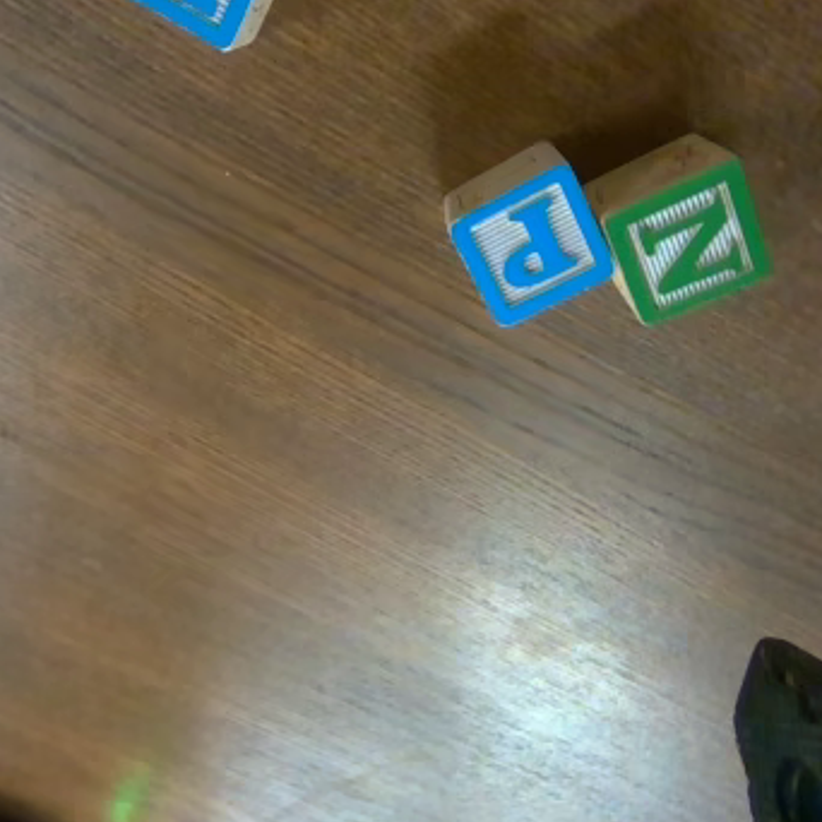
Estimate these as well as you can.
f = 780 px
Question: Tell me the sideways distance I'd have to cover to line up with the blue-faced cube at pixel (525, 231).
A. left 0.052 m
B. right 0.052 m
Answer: B.

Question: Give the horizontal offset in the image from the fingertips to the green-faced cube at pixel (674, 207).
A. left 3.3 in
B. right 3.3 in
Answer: B.

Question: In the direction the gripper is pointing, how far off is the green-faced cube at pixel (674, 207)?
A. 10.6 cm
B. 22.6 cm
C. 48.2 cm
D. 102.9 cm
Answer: A.

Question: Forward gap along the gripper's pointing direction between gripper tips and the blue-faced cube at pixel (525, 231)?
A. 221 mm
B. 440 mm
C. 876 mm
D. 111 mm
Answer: D.

